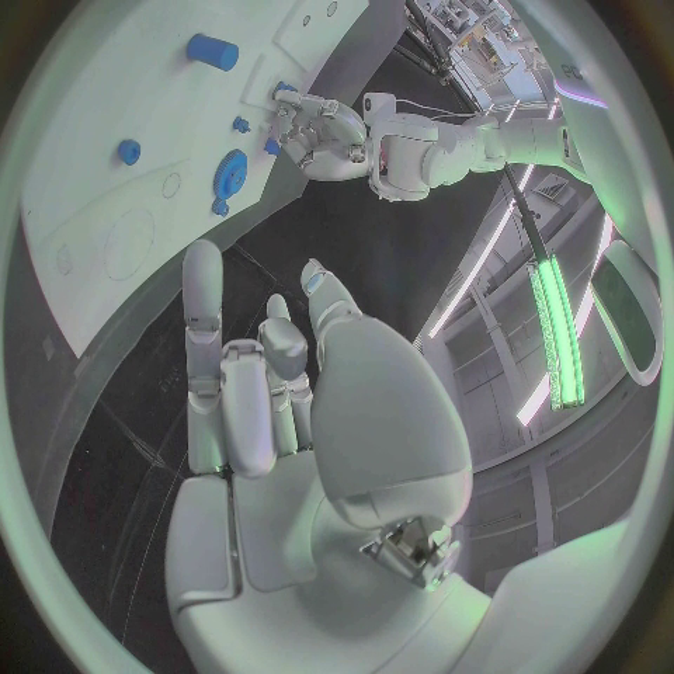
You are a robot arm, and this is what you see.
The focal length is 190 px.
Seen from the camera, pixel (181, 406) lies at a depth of five hundred forty-seven millimetres.
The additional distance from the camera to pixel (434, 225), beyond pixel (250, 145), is eight hundred twenty-five millimetres.
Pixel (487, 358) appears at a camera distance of two thousand one hundred sixteen millimetres.
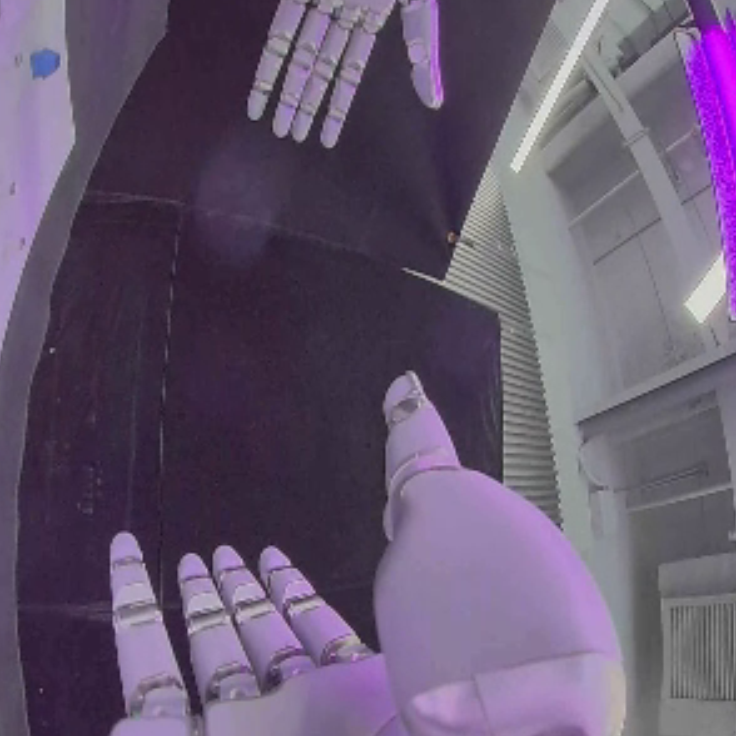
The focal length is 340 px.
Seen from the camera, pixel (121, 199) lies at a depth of six hundred seventy-six millimetres.
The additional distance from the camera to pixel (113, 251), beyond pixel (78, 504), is one hundred five millimetres.
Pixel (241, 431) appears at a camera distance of seven hundred fifty-five millimetres.
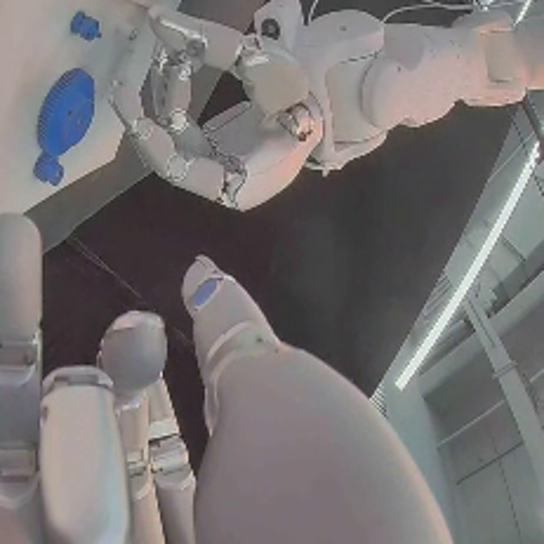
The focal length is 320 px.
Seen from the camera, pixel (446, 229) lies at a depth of one thousand three hundred nine millimetres.
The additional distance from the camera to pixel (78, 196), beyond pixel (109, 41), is one hundred sixteen millimetres.
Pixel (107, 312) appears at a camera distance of seven hundred forty millimetres.
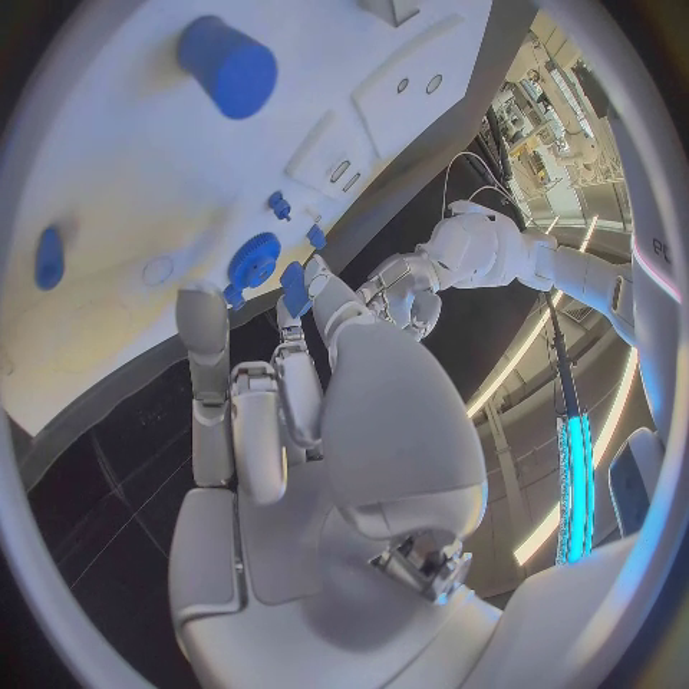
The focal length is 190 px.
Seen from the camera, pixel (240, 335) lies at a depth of six hundred eighty-nine millimetres.
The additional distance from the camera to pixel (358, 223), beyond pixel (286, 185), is two hundred thirty-three millimetres.
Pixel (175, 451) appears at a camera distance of four hundred seventy-seven millimetres.
